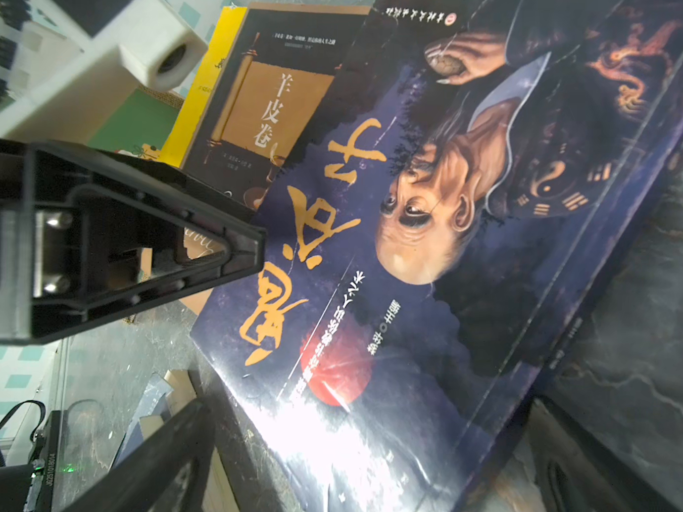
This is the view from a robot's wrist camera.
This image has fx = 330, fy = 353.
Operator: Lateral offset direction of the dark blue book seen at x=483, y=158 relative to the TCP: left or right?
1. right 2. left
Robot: 1
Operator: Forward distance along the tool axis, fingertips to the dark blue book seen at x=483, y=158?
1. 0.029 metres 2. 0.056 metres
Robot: 2
